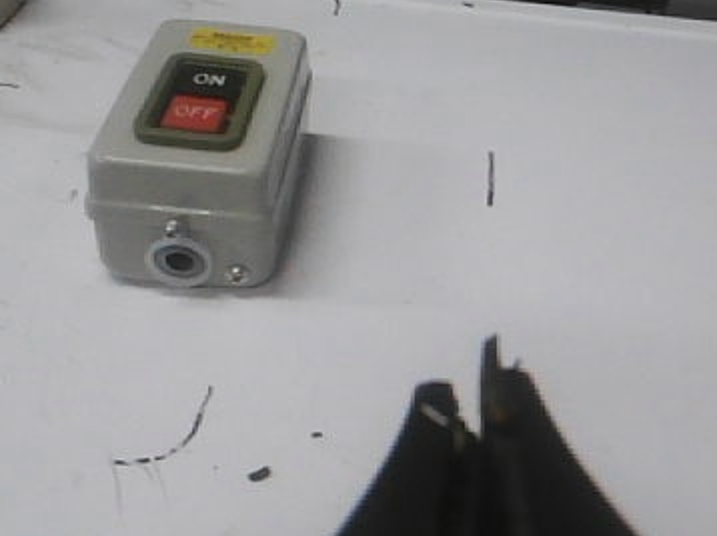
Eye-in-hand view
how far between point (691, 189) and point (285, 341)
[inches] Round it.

7 inches

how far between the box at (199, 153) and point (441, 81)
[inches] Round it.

7 inches

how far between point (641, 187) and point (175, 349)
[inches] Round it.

8 inches

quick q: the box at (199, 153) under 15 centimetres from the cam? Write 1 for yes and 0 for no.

0

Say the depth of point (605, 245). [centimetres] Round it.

36 centimetres

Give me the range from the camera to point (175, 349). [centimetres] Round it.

32 centimetres

